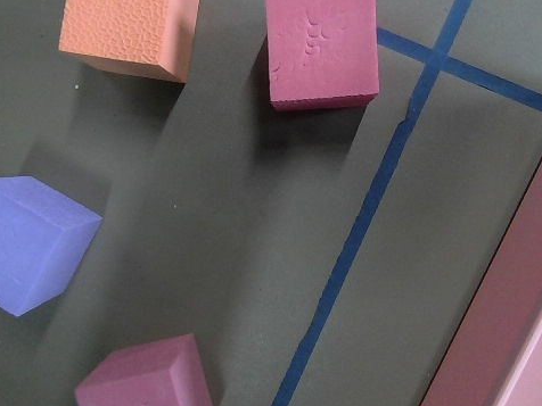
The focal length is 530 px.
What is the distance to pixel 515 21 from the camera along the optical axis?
1.077 feet

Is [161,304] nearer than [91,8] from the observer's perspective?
No

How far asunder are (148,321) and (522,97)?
0.938 ft

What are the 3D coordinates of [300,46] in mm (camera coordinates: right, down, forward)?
(16, -86, 285)

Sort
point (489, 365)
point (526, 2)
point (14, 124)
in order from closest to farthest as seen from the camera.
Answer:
point (489, 365)
point (526, 2)
point (14, 124)

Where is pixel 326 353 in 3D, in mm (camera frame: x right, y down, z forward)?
(37, 99, 354)

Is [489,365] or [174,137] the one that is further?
[174,137]

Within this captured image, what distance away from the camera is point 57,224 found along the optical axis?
0.305 meters

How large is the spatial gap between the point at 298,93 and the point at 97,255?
181mm

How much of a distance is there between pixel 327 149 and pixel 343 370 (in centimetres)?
14.6

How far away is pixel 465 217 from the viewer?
34.0cm

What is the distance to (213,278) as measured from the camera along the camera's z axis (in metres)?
0.356

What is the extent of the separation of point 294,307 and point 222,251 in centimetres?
6.0

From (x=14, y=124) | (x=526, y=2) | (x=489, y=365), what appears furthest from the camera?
(x=14, y=124)

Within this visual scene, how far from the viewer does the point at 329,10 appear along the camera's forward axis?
0.282 meters

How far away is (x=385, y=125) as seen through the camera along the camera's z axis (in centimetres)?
34.0

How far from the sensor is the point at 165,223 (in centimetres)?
35.6

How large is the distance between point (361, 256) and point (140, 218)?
0.150m

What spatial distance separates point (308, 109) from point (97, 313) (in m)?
0.199

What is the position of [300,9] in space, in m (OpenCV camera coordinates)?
(0.016, -0.106, 0.283)

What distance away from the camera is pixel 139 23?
0.289m

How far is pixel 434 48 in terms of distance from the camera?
334mm

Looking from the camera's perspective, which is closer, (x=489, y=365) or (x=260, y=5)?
(x=489, y=365)
